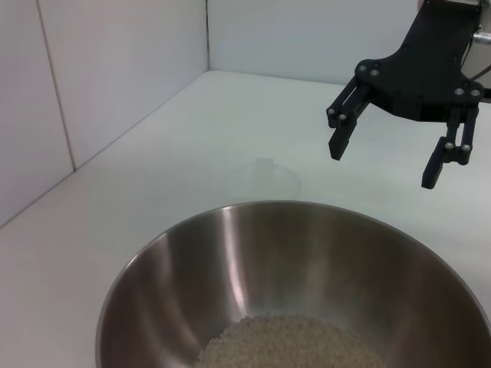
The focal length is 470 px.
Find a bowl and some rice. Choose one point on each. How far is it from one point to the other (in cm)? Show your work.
Bowl: pixel (231, 261), depth ≈ 36.8 cm
Rice: pixel (291, 346), depth ≈ 35.4 cm
Difference in the image plane ≈ 7.6 cm
Depth difference = 36.8 - 35.4 = 1.4 cm
Distance = sqrt(difference in the image plane^2 + depth difference^2) = sqrt(7.6^2 + 1.4^2) = 7.7 cm
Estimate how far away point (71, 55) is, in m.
0.520
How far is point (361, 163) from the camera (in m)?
0.587
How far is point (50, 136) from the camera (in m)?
0.518
